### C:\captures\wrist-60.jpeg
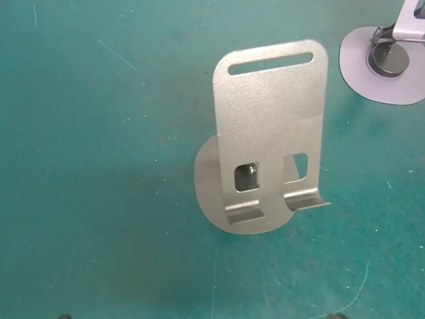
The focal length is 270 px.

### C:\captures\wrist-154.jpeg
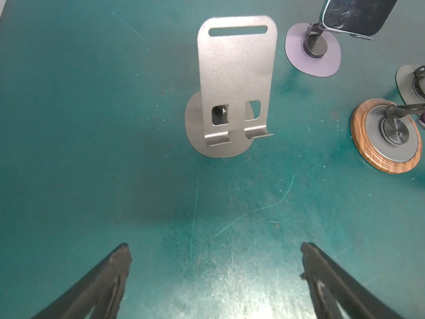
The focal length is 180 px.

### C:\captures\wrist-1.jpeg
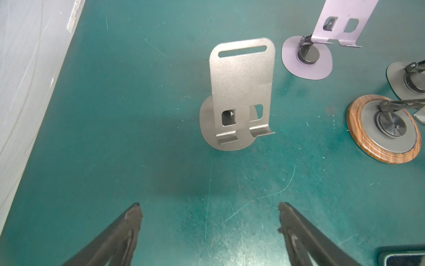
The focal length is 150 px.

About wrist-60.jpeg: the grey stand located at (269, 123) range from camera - 14.3 cm.
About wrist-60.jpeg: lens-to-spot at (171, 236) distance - 19.5 cm.
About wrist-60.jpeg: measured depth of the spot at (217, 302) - 17.8 cm.
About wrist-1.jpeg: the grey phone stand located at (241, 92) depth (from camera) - 13.8 cm.
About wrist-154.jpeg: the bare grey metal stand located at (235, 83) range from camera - 13.6 cm.
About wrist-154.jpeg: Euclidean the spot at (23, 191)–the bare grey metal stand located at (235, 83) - 21.8 cm.
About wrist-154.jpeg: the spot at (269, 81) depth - 14.1 cm.
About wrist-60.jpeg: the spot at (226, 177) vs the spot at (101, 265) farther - The spot at (101, 265).
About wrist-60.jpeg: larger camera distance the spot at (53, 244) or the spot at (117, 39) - The spot at (117, 39).
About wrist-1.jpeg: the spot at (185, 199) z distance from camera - 17.8 cm.
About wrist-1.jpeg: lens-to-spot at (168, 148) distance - 19.7 cm.
